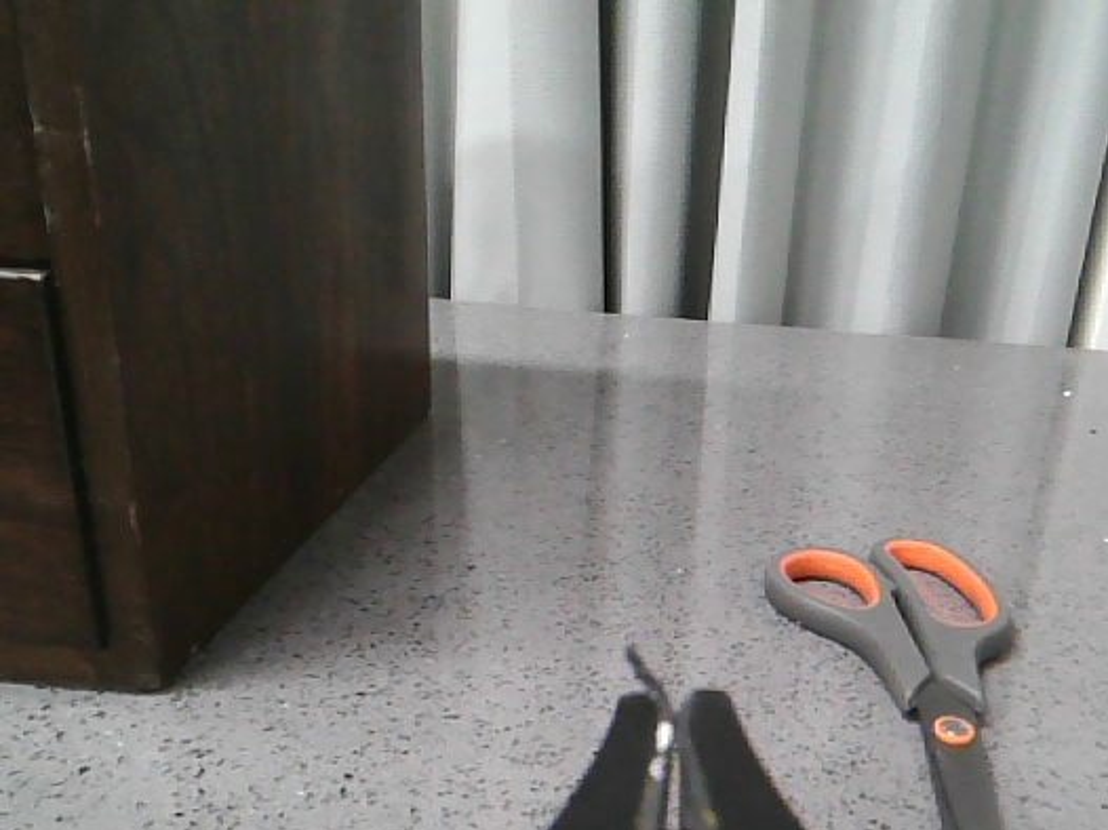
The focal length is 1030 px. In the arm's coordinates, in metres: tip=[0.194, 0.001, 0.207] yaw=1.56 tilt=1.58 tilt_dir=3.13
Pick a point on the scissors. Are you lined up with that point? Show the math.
Scissors: pixel (930, 645)
Where the gripper would land if it went straight down: below the image
Gap right in the image ≈ 0.078 m
Gap up in the image ≈ 0.179 m
Image right, in the arm's axes = (cos(yaw), sin(yaw)) = (cos(1.56), sin(1.56)) = (0.011, 1.000)
Image up, in the arm's axes = (-sin(yaw), cos(yaw)) = (-1.000, 0.011)
Move = gap right × image right + gap up × image up = 0.078 × (0.011, 1.000) + 0.179 × (-1.000, 0.011) = (-0.178, 0.080) m
Target = tip + move = (0.194, 0.001) + (-0.178, 0.080) = (0.016, 0.081) m
Length of the move = √((-0.178)² + 0.080²) = 0.195 m
Lined up (within 0.02 m)? 0.195 ≥ 0.02, so no
